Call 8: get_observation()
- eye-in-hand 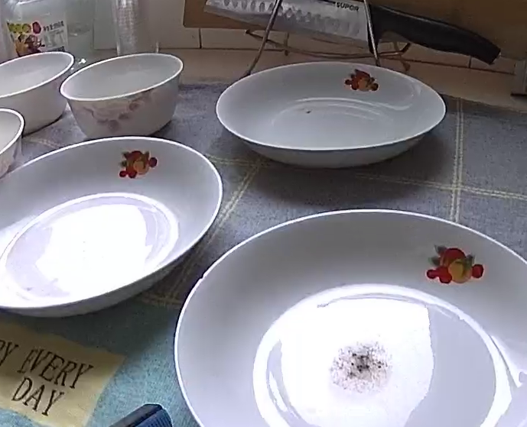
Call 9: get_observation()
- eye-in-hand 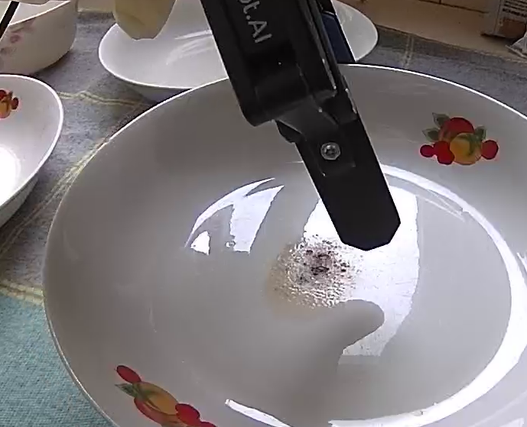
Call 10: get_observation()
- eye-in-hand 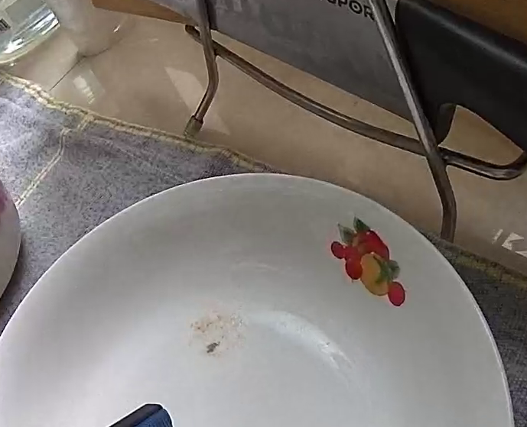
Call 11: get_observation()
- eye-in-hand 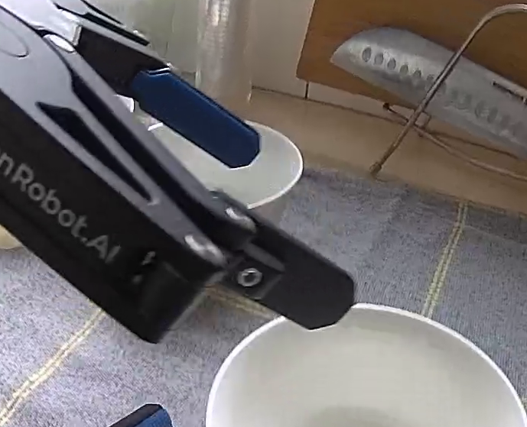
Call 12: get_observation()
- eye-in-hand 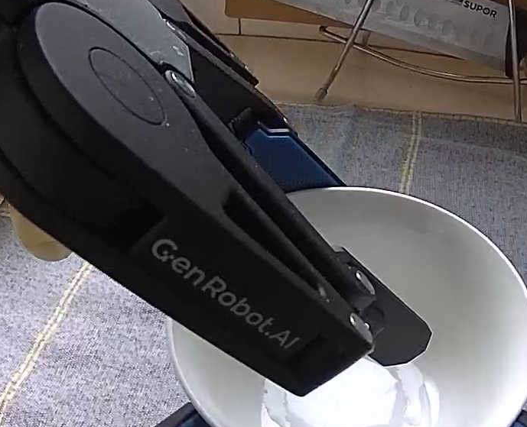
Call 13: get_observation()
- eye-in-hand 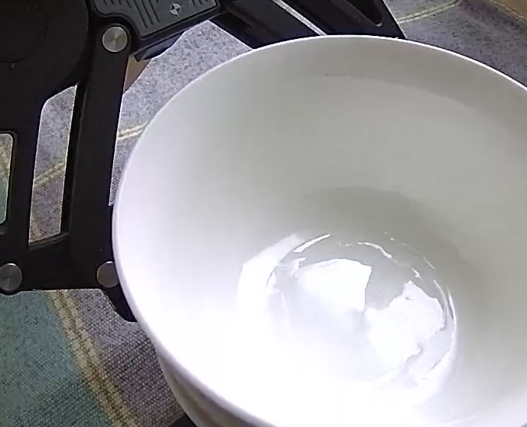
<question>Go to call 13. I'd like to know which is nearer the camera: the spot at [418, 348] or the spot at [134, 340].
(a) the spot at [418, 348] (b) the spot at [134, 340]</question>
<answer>(a) the spot at [418, 348]</answer>
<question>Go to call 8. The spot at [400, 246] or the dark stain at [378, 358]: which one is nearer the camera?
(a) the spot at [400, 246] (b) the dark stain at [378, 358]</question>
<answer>(b) the dark stain at [378, 358]</answer>
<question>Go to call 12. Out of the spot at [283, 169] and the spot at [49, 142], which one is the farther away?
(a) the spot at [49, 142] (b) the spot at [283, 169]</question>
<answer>(b) the spot at [283, 169]</answer>
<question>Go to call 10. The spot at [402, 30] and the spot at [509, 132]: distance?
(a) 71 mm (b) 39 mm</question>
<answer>(b) 39 mm</answer>
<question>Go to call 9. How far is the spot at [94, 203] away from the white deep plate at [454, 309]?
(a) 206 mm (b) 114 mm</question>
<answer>(b) 114 mm</answer>
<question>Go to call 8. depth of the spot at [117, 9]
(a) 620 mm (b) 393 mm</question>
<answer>(a) 620 mm</answer>
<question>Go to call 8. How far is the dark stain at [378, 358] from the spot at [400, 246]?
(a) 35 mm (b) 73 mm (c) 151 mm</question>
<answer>(b) 73 mm</answer>
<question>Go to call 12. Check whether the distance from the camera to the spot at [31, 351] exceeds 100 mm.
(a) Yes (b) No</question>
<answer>(a) Yes</answer>
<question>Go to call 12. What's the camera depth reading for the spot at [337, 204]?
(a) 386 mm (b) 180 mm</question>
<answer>(b) 180 mm</answer>
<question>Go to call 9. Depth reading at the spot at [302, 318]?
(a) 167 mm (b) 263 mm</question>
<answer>(a) 167 mm</answer>
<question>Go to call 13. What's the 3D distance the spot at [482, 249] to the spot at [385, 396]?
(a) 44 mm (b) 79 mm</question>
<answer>(a) 44 mm</answer>
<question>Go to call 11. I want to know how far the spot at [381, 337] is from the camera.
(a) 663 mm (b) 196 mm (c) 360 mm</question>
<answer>(b) 196 mm</answer>
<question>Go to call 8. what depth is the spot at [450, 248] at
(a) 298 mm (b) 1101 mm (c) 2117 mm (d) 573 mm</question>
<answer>(a) 298 mm</answer>
